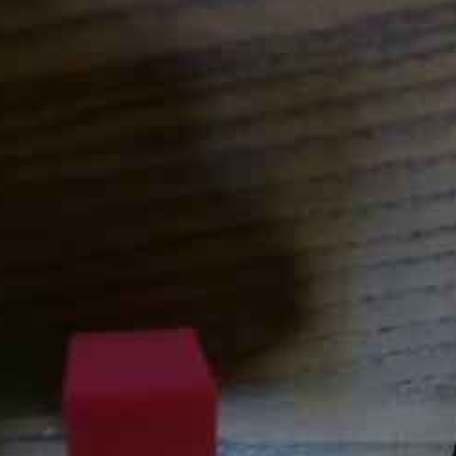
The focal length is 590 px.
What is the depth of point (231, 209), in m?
0.123
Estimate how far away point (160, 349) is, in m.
0.116
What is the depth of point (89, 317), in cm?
12.4
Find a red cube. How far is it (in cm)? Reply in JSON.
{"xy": [138, 426], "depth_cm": 10.1}
